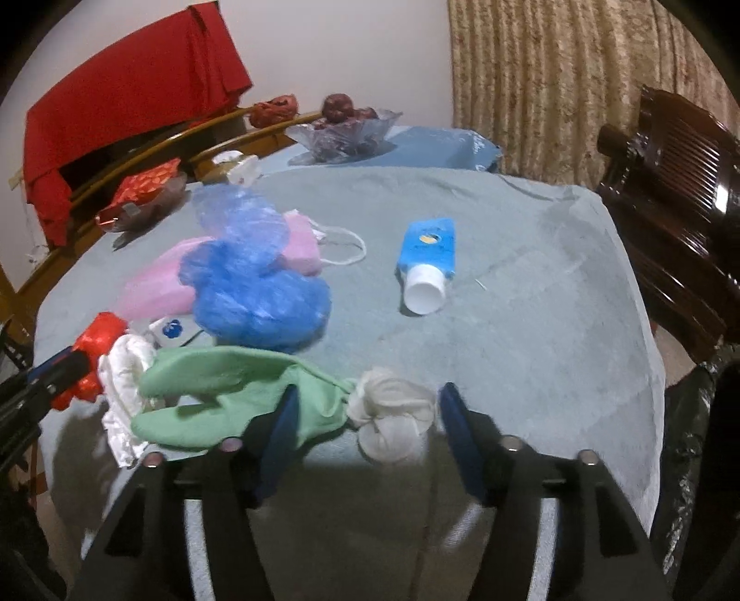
Camera-to-counter at x=532, y=333 range? A rough figure will do. Estimated at 0.17 m.
Camera-to-green glove at x=231, y=393 range? A rough figure will do. Estimated at 0.13 m.
Camera-to-blue plastic bag at x=259, y=296 range? A rough figure will do. Estimated at 0.16 m.
Camera-to-pink face mask at x=157, y=286 range? A rough figure will do. Estimated at 0.18 m.
Camera-to-spot at x=398, y=315 range? A rough figure will do. Estimated at 0.20 m.
Camera-to-spot at x=506, y=159 range? A rough figure will do. Estimated at 1.79 m.
